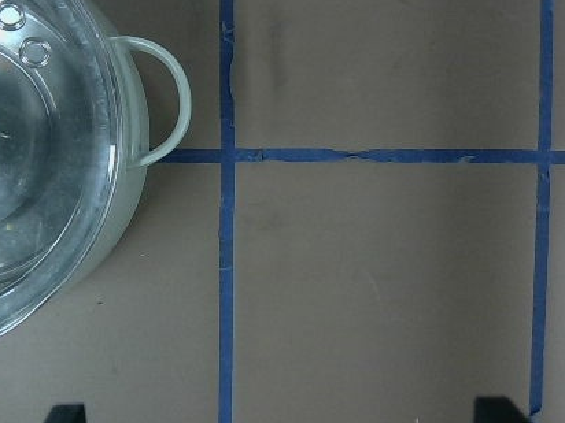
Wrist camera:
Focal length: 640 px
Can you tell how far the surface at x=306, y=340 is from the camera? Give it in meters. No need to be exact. ~0.48 m
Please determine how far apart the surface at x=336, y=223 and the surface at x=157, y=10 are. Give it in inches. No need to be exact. ~8 in
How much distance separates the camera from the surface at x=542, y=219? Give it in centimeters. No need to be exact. ~49 cm
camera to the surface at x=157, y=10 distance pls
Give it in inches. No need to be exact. ~18 in
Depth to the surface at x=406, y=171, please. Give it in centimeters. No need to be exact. ~48 cm
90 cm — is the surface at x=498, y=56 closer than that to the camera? yes
